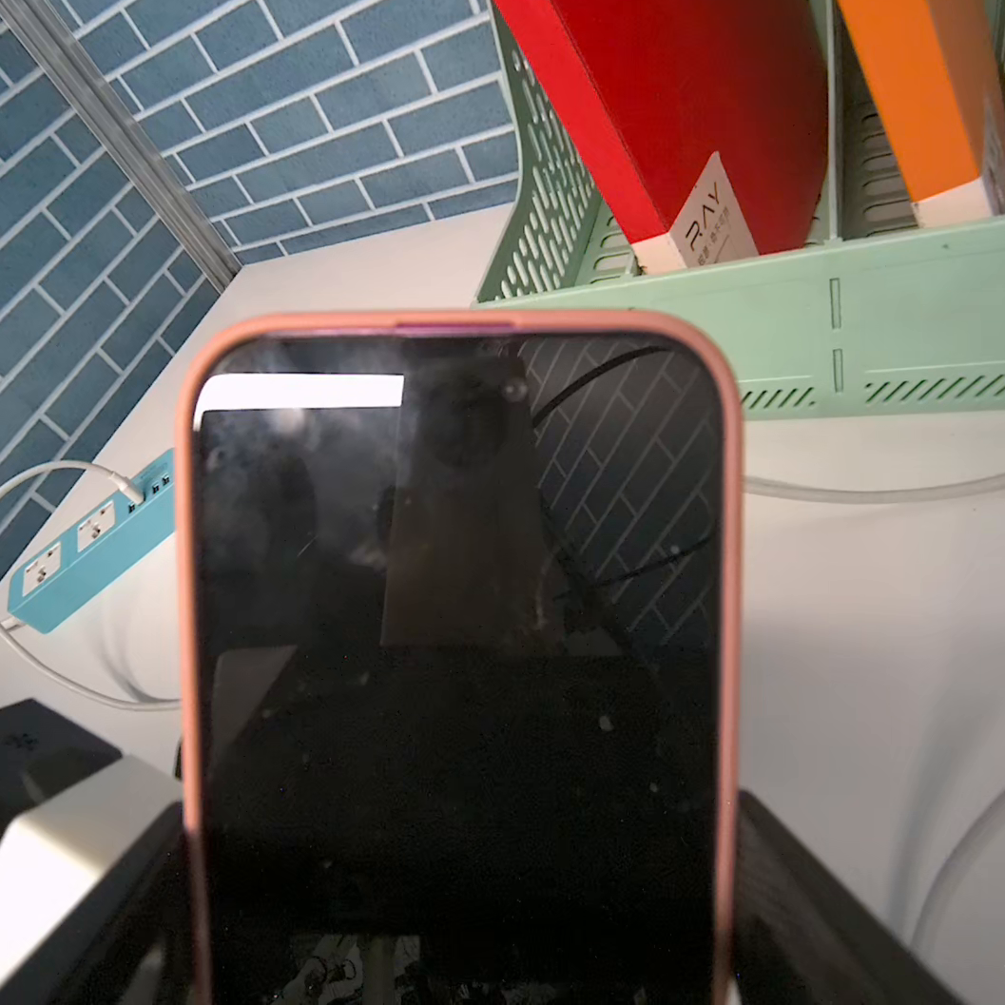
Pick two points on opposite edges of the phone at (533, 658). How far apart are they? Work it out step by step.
True size ≈ 7.1 cm
Edge pixels: (182, 658), (737, 658)
Size in pixels = 737 - 182 = 555 px
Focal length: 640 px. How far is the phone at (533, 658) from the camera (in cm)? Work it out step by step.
Distance = focal length * true size / size in pixels = 640 * 7.1 / 555 = 8.2 cm
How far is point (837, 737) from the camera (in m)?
0.227
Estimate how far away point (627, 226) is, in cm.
28.4
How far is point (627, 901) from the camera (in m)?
0.083
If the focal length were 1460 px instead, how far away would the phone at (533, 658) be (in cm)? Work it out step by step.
Distance = focal length * true size / size in pixels = 1460 * 7.1 / 555 = 18.7 cm
